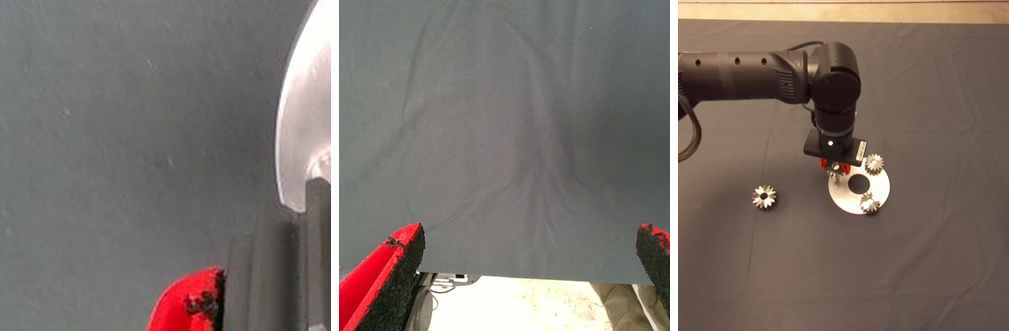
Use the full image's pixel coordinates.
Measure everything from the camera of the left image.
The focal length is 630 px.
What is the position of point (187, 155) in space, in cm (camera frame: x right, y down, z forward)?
(0.5, -0.2, 14.9)

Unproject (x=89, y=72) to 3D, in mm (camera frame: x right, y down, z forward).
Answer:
(-16, -20, 143)

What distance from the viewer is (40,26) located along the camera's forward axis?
0.139 metres

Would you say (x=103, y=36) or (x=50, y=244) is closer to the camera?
(x=103, y=36)

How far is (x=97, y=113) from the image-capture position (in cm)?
14.7

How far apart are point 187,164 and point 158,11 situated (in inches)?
1.44

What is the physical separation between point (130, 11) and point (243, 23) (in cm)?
2.4

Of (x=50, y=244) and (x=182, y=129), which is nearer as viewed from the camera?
(x=182, y=129)

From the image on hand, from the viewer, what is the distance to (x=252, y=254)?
0.085 m

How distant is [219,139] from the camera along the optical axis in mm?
145

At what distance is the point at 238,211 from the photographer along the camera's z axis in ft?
0.505

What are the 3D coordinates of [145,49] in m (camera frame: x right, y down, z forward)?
(-0.004, -0.025, 0.138)

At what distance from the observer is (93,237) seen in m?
0.165

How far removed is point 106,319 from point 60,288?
0.015 metres

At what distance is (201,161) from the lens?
149 mm

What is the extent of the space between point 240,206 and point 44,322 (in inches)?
2.61

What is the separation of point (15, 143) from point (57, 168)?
0.011 meters

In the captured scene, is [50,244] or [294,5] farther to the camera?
[50,244]

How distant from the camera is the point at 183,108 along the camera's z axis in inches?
5.63

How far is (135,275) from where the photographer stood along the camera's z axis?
169 millimetres

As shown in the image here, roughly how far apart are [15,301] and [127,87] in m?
0.072
